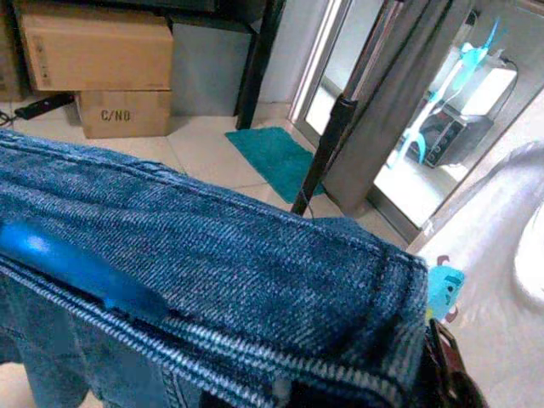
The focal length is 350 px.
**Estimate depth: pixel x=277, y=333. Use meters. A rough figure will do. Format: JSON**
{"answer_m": 0.08}

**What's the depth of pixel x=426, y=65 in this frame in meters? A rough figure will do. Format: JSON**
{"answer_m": 1.06}

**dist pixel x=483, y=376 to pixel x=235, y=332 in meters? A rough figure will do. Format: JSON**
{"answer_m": 0.38}

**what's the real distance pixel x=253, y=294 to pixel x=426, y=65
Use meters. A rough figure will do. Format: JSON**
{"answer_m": 1.18}

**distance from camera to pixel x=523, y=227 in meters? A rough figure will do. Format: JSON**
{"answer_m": 0.36}

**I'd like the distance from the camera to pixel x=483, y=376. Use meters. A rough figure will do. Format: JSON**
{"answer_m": 0.34}

